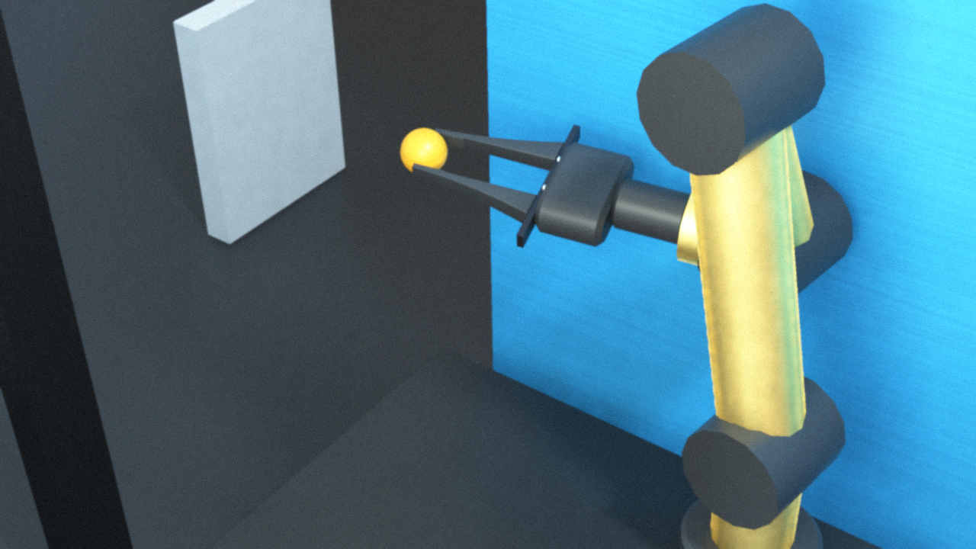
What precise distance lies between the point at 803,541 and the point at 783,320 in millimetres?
226

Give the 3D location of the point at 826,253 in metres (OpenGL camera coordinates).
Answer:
(0.262, 0.016, -1.065)

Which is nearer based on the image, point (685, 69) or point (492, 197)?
point (685, 69)

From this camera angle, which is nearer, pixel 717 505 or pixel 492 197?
pixel 717 505

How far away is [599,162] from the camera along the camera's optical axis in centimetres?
112.8

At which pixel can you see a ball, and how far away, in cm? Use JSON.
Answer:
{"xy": [424, 149], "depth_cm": 115.1}

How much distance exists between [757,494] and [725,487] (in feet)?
0.096

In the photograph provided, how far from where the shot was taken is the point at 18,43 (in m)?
3.792

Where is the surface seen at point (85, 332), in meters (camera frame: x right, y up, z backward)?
(-0.806, -0.115, -2.758)

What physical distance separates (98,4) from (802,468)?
11.150 ft

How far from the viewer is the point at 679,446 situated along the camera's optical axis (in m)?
1.364

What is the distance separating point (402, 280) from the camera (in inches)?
113.47

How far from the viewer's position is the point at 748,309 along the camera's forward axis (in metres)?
0.951

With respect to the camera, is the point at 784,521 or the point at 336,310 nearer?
the point at 784,521

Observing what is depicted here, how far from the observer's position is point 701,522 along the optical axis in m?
1.108

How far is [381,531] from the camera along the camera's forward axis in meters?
1.157

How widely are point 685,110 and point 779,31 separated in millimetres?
81

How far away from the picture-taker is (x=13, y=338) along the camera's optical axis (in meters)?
1.806
